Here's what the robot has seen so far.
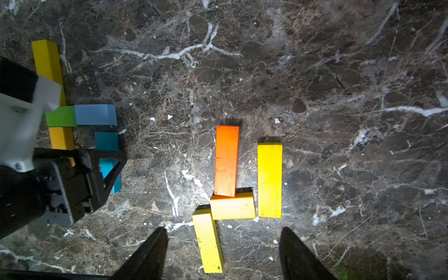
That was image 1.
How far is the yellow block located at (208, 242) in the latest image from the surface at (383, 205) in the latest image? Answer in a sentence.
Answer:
The estimated distance from the surface at (383, 205) in the latest image to the yellow block located at (208, 242) in the latest image is 23.0 centimeters.
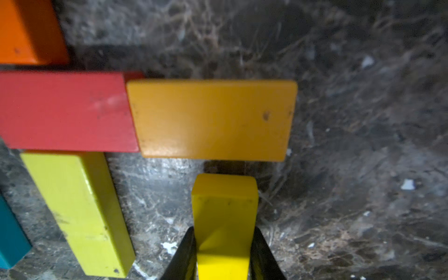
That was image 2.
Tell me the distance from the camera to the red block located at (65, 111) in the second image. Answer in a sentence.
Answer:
The camera is separated from the red block located at (65, 111) in the second image by 6.3 centimeters.
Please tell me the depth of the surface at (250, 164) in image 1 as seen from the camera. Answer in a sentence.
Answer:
In camera coordinates, the surface at (250, 164) in image 1 has a depth of 21.6 centimeters.
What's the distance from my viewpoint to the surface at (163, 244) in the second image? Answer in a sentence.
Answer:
Along the camera's viewing axis, the surface at (163, 244) in the second image is 11.2 centimeters out.
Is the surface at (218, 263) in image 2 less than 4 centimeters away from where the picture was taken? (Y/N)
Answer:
N.
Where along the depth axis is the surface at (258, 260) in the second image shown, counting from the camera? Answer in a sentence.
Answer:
Relative to the camera, the surface at (258, 260) in the second image shown sits at a depth of 7.0 centimeters.
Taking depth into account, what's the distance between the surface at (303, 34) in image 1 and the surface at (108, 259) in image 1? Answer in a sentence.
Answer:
Between the surface at (303, 34) in image 1 and the surface at (108, 259) in image 1, the distance is 45.6 centimeters.
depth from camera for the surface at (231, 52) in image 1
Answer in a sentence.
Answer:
The surface at (231, 52) in image 1 has a depth from the camera of 20.0 centimeters.
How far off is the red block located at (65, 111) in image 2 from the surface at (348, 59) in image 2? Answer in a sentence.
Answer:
Measured point to point, the surface at (348, 59) in image 2 and the red block located at (65, 111) in image 2 are 11.4 centimeters apart.
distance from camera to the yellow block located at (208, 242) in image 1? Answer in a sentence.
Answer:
From where the picture was taken, the yellow block located at (208, 242) in image 1 is about 22.9 centimeters away.
